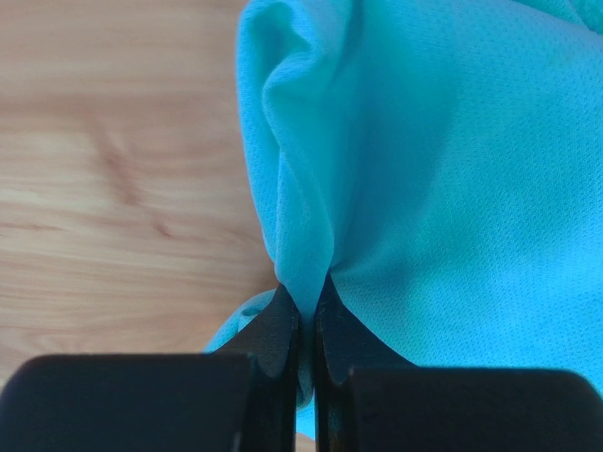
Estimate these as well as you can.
measured depth of the spot at pixel (x=111, y=105): 17.0 cm
the spot at pixel (x=180, y=260) distance from viewpoint: 19.6 cm
camera-to-spot at pixel (x=548, y=151) distance: 13.1 cm
